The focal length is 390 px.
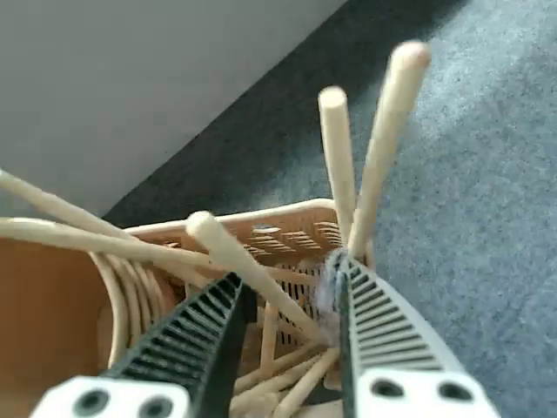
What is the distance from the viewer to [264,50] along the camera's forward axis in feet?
1.288

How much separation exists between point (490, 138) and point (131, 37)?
0.290 m

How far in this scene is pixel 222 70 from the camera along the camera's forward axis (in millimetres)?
371

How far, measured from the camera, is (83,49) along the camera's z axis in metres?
0.278

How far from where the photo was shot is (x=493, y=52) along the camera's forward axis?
353 mm

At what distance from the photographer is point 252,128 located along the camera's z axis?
384mm

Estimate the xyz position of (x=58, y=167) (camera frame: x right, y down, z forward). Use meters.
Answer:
(-0.177, -0.033, 0.317)

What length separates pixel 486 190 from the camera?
11.72 inches

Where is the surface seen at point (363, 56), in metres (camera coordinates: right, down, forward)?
(0.084, -0.151, 0.390)

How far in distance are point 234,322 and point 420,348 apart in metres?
0.049

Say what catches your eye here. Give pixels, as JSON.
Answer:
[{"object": "chopstick", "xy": [233, 258]}]

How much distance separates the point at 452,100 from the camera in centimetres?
34.2

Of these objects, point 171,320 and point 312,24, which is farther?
point 312,24

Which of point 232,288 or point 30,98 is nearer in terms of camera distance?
point 232,288

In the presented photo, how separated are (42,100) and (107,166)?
3.17 inches

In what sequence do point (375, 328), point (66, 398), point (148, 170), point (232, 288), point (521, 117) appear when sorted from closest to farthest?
point (66, 398) → point (375, 328) → point (232, 288) → point (521, 117) → point (148, 170)

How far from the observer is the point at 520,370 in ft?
0.787

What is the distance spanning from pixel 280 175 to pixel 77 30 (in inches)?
7.32
